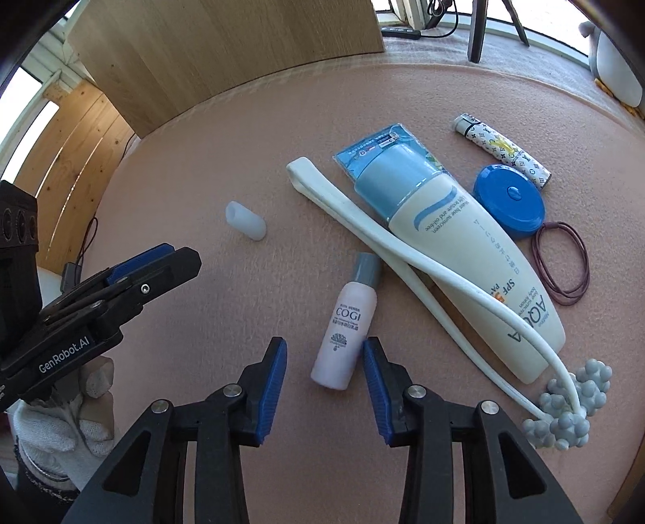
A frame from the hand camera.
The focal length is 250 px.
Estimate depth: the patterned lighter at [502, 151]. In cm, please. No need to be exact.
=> approximately 12 centimeters
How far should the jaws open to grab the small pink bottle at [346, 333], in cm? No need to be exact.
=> approximately 2 centimeters
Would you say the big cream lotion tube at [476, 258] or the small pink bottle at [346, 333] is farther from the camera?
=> the small pink bottle
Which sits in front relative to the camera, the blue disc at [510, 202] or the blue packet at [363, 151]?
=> the blue disc
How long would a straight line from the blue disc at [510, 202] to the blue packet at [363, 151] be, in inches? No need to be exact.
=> approximately 4 inches
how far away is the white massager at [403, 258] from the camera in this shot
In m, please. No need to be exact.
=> approximately 0.11 meters
